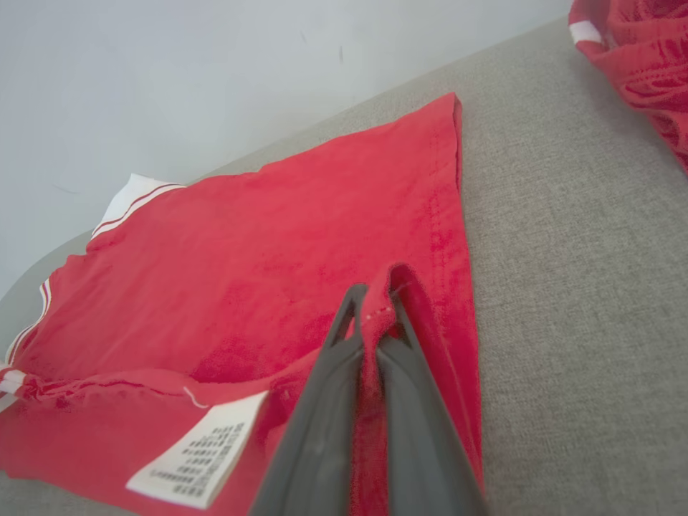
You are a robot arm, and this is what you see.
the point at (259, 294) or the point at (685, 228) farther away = point at (259, 294)
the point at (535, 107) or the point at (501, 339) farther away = point at (535, 107)
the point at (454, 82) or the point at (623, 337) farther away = point at (454, 82)
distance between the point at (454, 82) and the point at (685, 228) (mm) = 167
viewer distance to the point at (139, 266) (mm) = 265
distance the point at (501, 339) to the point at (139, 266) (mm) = 248
